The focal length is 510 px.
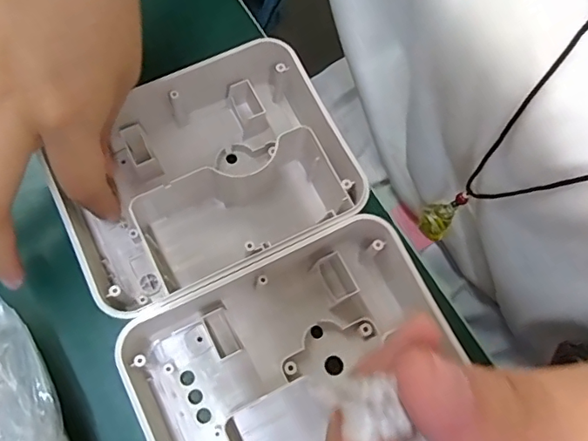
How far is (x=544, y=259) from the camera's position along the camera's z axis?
0.730 ft

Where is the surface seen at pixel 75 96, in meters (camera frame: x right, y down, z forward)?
(-0.078, -0.044, 0.180)

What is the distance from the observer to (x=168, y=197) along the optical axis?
257mm

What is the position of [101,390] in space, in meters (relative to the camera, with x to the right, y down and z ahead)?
(-0.092, 0.081, 0.238)

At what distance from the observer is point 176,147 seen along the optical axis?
26.5cm

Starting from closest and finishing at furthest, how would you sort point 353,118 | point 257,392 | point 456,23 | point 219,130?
point 456,23, point 257,392, point 219,130, point 353,118

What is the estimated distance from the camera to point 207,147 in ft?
0.880

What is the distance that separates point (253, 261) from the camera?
0.216 meters

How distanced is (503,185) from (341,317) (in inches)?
3.65

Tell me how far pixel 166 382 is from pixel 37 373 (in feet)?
0.184

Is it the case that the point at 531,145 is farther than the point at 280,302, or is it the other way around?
the point at 280,302

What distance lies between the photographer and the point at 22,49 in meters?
0.171

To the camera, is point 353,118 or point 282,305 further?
point 353,118

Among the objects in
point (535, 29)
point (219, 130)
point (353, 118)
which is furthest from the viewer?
point (353, 118)

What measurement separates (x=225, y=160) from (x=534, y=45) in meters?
0.148

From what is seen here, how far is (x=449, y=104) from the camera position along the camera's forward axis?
23.0 centimetres

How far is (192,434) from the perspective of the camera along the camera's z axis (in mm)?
226

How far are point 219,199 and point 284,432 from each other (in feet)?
0.377

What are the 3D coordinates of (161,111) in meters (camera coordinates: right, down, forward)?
(-0.070, -0.057, 0.267)

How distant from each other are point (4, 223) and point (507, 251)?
21.3 centimetres

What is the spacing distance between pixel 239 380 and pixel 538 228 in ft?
0.478

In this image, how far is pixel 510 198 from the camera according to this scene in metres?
0.224

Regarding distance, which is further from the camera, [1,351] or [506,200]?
[506,200]
